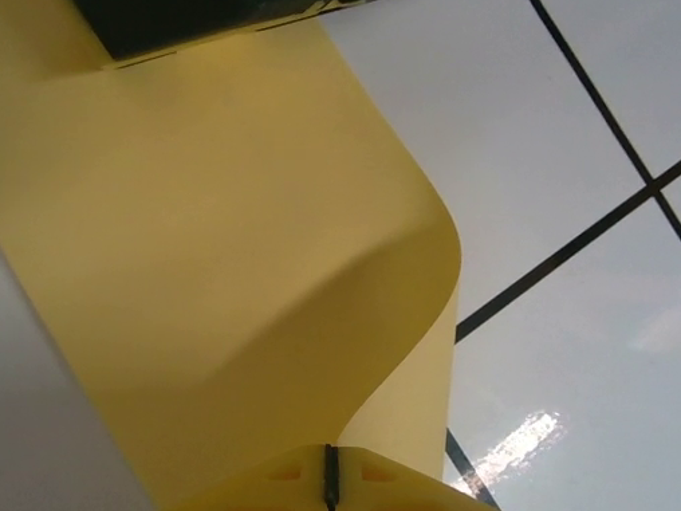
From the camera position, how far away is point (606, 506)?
14.4cm

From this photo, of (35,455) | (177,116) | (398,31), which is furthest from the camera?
(398,31)

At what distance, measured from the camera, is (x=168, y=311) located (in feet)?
0.41

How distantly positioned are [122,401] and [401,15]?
0.13 metres

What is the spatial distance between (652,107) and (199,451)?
0.17 m

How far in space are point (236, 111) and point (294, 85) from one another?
0.02 m

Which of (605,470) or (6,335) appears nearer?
(6,335)

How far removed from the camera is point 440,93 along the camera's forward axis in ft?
0.50

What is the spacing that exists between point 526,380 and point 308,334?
0.06 metres

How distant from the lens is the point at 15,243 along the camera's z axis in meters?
0.12

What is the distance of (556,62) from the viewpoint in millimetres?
166

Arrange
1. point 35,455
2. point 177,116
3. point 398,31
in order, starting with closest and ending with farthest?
point 35,455
point 177,116
point 398,31

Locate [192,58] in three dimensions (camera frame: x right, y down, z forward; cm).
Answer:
(-3.8, -5.0, 13.7)

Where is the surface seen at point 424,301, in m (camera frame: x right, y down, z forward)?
(0.022, 0.012, 0.140)

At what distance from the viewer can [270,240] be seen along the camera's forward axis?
0.13m

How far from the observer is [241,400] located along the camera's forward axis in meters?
0.12

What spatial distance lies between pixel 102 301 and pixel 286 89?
7.1cm

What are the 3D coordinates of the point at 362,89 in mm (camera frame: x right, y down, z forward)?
(6, -45, 148)

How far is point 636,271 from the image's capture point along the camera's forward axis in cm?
16.0

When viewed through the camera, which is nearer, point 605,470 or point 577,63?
point 605,470

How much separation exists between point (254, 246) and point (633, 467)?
0.402ft

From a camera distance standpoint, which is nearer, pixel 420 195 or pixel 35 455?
pixel 35 455

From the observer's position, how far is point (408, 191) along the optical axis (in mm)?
145
